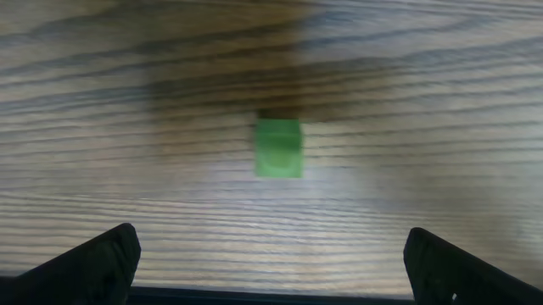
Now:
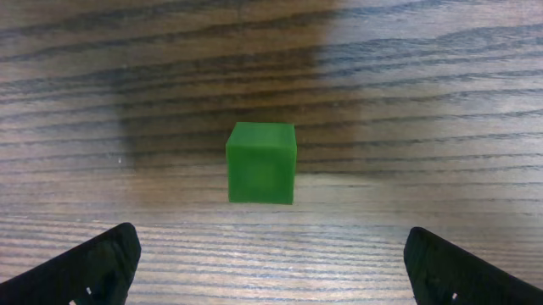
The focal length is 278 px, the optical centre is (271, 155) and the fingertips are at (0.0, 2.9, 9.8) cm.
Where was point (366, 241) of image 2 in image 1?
[357, 211]
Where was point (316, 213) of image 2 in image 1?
[317, 190]
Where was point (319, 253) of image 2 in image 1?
[320, 222]
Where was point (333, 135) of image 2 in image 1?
[329, 127]
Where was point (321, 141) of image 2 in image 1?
[320, 132]
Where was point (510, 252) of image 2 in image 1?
[469, 218]
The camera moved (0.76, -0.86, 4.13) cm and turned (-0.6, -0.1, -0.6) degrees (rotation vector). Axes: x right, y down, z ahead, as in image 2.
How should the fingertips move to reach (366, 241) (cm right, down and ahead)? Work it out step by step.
In image 1: (357, 211)
Lens distortion: small
Corrected for the turn = (357, 211) rotated by (0.6, 0.1, 0.6) degrees = (357, 209)
Disparity in y = 209 − 241 = -32 px
Pixels from centre = 209 − 155 = 54 px
Depth = (focal length × move down − pixels from centre × move ahead) ÷ disparity = (278 × (-0.86) − 54 × 4.13) ÷ (-32) = (-239.08 − 223.02) ÷ (-32) = -462.1 ÷ (-32) = 14.4 cm
Right of the camera = (x − centre x) × depth ÷ focal length = (366 − 271) × 14.4 ÷ 278 = 4.9 cm
Down from the camera = (y − centre y) × depth ÷ focal length = (241 − 155) × 14.4 ÷ 278 = 4.5 cm
From the fingertips = (right, down, depth) − fingertips = (4.9, 4.5, 14.4) − (0.0, 2.9, 9.8) = (4.9, 1.6, 4.6) cm
If I closed now, would that point be between the fingertips? no
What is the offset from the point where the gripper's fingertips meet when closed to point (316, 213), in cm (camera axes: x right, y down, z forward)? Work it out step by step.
In image 1: (317, 190)
Lens distortion: small
Corrected for the turn = (317, 190) rotated by (0.6, 0.1, 0.6) degrees = (317, 188)
Disparity in y = 188 − 213 = -25 px
Pixels from centre = 188 − 155 = 33 px
Depth = (focal length × move down − pixels from centre × move ahead) ÷ disparity = (278 × (-0.86) − 33 × 4.13) ÷ (-25) = (-239.08 − 136.29) ÷ (-25) = -375.37 ÷ (-25) = 15.0 cm
Right of the camera = (x − centre x) × depth ÷ focal length = (316 − 271) × 15.0 ÷ 278 = 2.4 cm
Down from the camera = (y − centre y) × depth ÷ focal length = (213 − 155) × 15.0 ÷ 278 = 3.1 cm
From the fingertips = (right, down, depth) − fingertips = (2.4, 3.1, 15.0) − (0.0, 2.9, 9.8) = (2.4, 0.2, 5.2) cm
If I closed now, would that point be between the fingertips? no
